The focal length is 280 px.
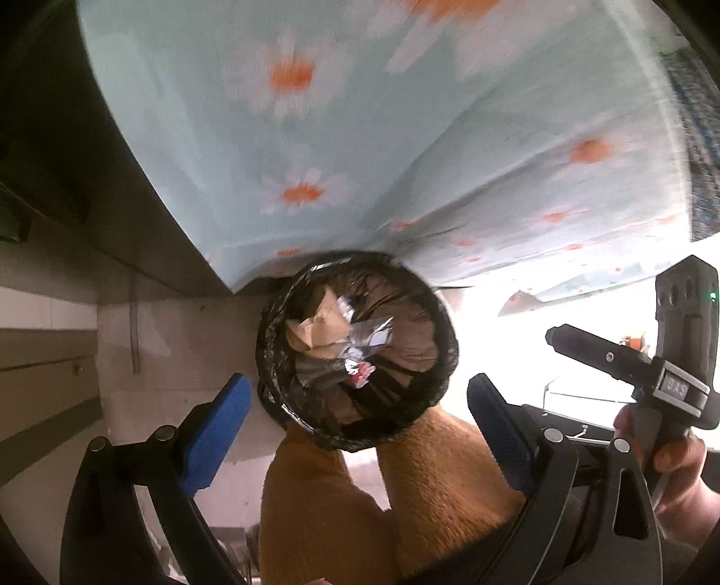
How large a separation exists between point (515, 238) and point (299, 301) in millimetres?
270

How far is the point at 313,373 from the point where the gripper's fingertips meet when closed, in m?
0.260

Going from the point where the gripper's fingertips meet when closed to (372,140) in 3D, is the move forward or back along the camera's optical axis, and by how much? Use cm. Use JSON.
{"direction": "back", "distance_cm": 3.4}

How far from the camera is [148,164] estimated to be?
7.3 centimetres

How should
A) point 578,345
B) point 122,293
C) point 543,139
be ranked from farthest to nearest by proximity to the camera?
point 122,293 → point 578,345 → point 543,139

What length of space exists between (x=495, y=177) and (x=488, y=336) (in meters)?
1.065

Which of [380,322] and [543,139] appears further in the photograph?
[380,322]

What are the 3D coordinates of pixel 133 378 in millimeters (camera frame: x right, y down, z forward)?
(-688, 234, 607)

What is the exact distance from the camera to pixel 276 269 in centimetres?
34.6

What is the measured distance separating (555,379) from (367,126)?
1.622m

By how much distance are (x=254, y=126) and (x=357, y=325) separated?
1.203 feet

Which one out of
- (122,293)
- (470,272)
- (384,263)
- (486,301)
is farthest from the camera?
(486,301)

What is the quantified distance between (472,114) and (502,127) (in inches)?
0.62

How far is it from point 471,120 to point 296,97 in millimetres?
62

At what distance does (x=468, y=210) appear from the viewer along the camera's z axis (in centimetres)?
17.8

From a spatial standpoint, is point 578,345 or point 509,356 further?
point 509,356

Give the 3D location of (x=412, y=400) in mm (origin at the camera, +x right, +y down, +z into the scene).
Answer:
(72, 139, 366)

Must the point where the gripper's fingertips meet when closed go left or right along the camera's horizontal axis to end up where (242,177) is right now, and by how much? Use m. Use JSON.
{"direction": "left", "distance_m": 0.053}

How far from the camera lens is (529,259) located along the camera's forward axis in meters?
0.319

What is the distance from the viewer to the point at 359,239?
270 millimetres

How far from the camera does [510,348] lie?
1111 millimetres

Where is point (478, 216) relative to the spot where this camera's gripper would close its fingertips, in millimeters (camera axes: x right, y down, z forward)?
(87, -98, 57)

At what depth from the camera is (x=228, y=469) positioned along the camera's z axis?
2.373 ft

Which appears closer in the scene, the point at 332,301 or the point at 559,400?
the point at 332,301

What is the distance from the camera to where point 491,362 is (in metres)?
1.074

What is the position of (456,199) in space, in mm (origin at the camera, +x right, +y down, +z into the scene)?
(60, -64, 162)

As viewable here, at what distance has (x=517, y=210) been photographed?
0.168m
